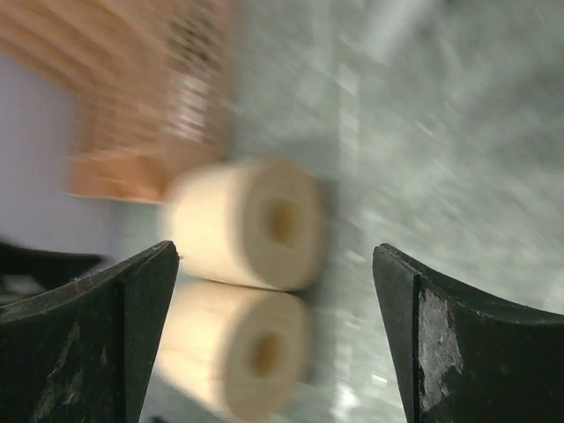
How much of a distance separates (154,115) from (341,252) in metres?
0.40

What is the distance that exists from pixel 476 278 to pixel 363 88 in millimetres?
192

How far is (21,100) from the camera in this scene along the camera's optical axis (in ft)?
1.87

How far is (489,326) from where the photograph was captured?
6.7 cm

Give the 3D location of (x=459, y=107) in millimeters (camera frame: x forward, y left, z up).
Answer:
(265, -131, 78)

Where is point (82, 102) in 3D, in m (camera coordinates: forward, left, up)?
(0.636, 0.383, 0.197)

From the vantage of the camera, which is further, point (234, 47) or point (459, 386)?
point (234, 47)

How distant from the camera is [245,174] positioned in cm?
28.8

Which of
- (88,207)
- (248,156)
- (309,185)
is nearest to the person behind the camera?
(309,185)

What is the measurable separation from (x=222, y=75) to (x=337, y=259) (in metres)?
0.29

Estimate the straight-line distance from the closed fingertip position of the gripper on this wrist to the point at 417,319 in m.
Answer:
0.07

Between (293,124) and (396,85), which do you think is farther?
(293,124)

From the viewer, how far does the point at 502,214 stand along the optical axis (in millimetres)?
239

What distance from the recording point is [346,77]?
13.42 inches

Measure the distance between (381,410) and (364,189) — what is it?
189 mm

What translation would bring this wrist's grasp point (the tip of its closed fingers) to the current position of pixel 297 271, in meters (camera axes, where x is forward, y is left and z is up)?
(0.159, -0.011, -0.039)

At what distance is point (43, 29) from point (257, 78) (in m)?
0.35

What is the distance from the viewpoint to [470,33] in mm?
263

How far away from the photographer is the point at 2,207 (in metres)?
0.55

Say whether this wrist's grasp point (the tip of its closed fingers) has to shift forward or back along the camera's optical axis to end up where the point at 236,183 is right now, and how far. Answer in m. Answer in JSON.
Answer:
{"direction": "forward", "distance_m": 0.139}

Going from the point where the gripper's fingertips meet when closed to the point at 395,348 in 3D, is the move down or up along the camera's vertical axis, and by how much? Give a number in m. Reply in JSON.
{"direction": "down", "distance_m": 0.032}

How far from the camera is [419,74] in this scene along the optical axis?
0.29m

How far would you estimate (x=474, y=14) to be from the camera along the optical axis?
26.2 cm

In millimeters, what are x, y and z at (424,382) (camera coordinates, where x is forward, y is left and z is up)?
(96, -38, -49)

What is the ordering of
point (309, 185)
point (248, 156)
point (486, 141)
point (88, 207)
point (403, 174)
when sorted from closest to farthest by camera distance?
point (486, 141)
point (403, 174)
point (309, 185)
point (248, 156)
point (88, 207)

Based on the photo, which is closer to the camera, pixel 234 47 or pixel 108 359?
pixel 108 359

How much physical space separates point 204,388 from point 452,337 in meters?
0.26
